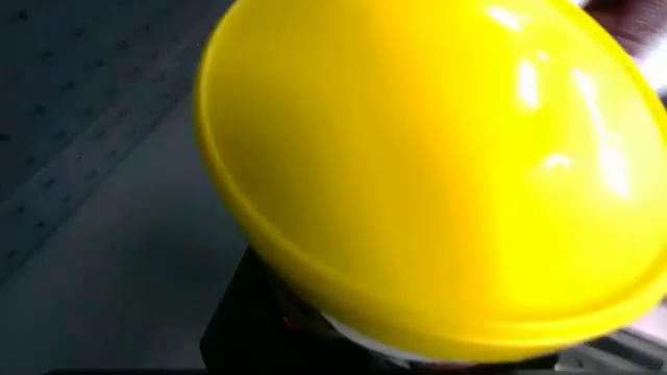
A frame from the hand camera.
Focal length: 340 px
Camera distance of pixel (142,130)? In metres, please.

0.31

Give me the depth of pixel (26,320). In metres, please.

0.23

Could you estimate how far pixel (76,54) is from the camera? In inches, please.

9

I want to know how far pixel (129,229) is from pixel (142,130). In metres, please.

0.10

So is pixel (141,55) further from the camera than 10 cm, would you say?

yep

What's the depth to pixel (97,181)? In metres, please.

0.28

